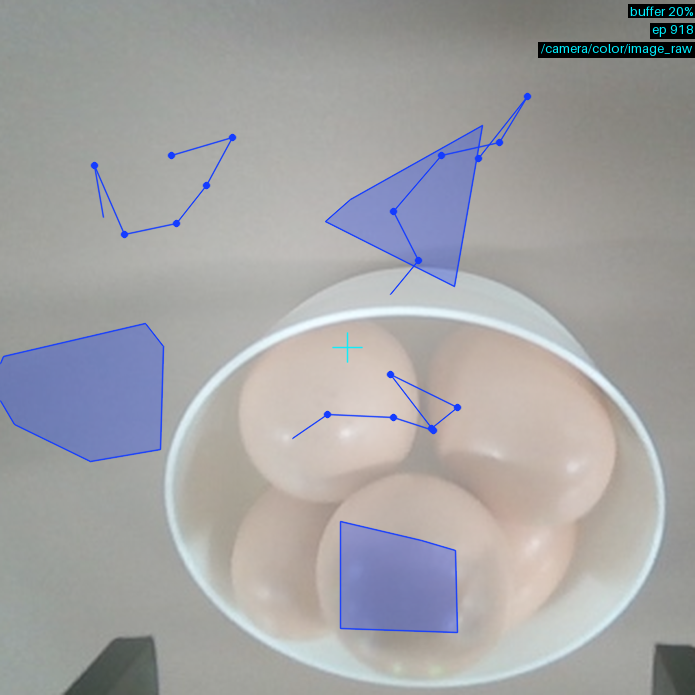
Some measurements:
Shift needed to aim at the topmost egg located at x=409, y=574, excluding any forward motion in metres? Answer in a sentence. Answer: The move is 0.001 meters left and 0.012 meters up.
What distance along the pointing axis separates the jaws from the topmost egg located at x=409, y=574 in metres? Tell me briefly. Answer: Around 0.013 meters to go.
